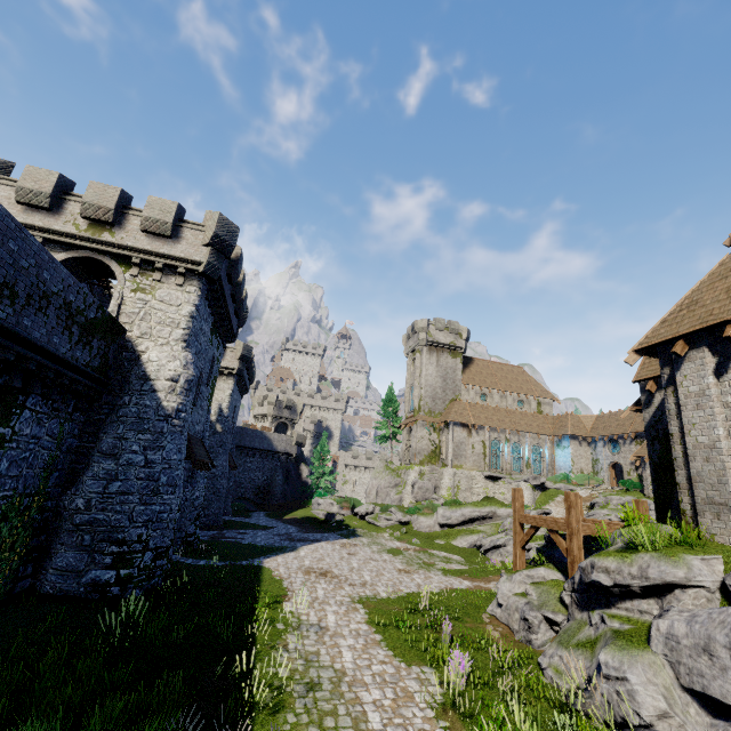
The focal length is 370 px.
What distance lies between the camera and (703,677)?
22.5 ft

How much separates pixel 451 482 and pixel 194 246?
36535 mm

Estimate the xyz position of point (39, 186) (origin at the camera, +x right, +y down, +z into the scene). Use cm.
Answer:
(-1455, -798, 1631)

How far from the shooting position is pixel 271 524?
36.2 m

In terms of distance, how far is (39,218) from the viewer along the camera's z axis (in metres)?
16.4

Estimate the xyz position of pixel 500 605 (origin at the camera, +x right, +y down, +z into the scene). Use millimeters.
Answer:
(5384, 9564, 14539)

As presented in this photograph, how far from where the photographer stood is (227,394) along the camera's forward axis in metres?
35.9

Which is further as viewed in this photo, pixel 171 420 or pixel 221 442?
pixel 221 442

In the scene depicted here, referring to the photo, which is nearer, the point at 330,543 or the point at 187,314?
the point at 187,314

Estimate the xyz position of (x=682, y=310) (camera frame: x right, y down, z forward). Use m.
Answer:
(10.49, -1.83, 12.09)

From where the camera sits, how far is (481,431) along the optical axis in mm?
46656

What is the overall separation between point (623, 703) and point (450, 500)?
3419cm

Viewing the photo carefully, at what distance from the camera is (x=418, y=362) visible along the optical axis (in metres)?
51.6

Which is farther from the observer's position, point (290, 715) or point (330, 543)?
point (330, 543)

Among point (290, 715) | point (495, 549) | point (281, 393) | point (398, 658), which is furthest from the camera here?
point (281, 393)

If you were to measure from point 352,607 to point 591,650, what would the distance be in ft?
26.5

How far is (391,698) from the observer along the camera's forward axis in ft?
27.7

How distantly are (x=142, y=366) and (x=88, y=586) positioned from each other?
845 centimetres

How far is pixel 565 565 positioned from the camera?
46.1 feet

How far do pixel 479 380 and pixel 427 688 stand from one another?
4595cm

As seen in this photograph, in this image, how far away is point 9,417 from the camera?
1092 centimetres

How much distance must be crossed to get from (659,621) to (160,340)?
19.3 meters

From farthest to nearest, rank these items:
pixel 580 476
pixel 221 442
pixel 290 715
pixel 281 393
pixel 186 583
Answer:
pixel 281 393, pixel 580 476, pixel 221 442, pixel 186 583, pixel 290 715
